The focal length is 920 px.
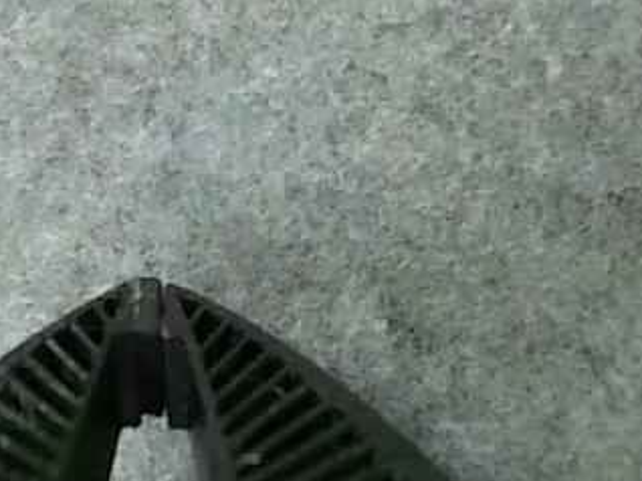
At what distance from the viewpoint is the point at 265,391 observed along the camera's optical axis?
0.104 meters

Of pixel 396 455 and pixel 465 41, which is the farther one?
pixel 465 41

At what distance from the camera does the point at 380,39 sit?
133 mm

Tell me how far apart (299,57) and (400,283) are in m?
0.035

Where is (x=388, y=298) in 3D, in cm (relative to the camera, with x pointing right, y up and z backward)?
(0.9, -0.8, -13.3)

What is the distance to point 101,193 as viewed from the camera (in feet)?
0.437

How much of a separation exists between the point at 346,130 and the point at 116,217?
0.118ft

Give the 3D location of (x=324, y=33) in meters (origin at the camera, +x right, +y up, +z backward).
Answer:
(0.001, 0.030, -0.133)

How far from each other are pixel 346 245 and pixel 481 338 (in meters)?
0.022

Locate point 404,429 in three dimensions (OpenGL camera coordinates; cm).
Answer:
(1.1, -2.6, -13.3)

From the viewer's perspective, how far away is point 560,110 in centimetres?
13.2

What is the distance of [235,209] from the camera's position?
133 millimetres

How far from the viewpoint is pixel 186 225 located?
133 mm

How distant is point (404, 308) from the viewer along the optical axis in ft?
0.435

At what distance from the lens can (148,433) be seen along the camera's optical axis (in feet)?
0.436

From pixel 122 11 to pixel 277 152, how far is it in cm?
3.2

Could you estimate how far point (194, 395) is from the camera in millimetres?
107

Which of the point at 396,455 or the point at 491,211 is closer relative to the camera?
the point at 396,455

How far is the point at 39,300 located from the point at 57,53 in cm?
3.7

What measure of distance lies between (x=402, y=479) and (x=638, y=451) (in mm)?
53
